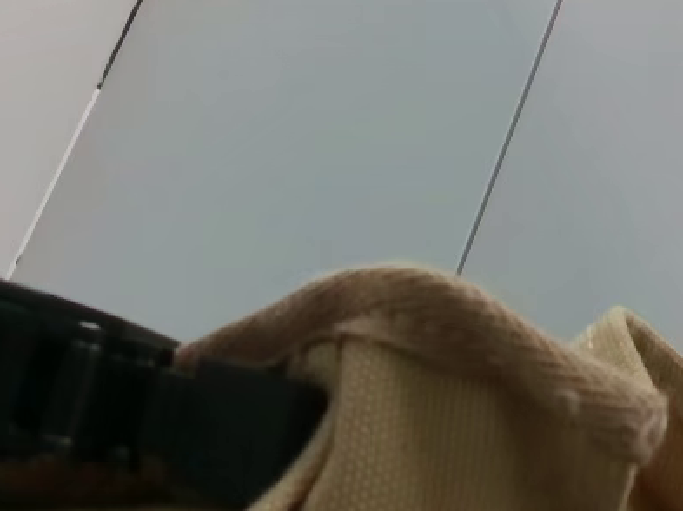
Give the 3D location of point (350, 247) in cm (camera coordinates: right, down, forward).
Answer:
(0.6, -0.5, 71.2)

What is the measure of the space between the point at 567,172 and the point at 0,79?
1.603ft

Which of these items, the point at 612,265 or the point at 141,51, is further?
the point at 141,51

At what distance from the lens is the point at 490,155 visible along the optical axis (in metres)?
0.679

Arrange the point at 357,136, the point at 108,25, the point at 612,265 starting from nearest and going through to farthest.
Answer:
the point at 612,265, the point at 357,136, the point at 108,25

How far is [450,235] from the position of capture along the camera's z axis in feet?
2.202

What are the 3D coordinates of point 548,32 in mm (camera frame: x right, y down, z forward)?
(136, -147, 692)

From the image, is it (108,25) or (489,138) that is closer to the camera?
(489,138)

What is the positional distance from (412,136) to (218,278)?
0.175 metres

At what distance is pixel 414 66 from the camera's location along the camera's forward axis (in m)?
0.743

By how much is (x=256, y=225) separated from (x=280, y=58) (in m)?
0.140

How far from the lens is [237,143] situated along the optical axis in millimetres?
810

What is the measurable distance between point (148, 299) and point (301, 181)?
0.489 feet

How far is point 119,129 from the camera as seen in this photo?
891 millimetres

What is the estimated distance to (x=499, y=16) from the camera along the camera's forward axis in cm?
72.1

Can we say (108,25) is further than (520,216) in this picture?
Yes

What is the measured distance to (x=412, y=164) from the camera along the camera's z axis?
0.710 m

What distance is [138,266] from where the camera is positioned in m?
0.819

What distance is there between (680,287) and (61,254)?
1.656 feet

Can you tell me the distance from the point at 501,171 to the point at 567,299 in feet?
0.341

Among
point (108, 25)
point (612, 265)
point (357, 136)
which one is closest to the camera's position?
point (612, 265)

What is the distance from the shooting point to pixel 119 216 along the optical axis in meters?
0.850

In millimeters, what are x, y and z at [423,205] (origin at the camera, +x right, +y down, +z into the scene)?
(54, -33, 692)
